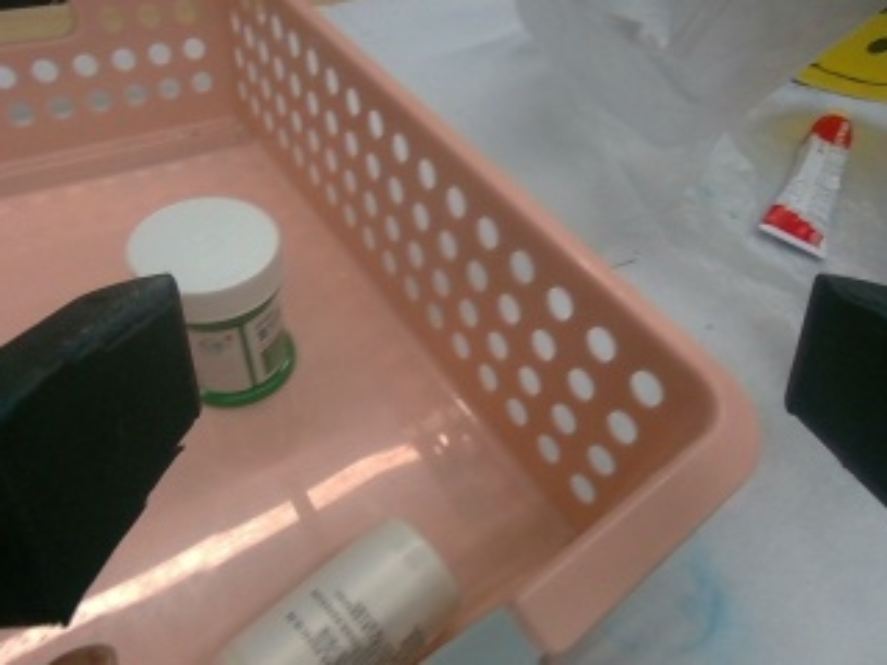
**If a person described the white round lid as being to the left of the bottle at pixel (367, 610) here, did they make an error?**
No.

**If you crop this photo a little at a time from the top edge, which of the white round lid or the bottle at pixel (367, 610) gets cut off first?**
The white round lid.

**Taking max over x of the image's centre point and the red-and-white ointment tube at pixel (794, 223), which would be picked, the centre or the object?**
The object.

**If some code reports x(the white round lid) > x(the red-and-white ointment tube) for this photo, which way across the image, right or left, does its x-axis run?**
Left.

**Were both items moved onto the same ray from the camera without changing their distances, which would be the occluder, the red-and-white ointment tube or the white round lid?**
The white round lid.

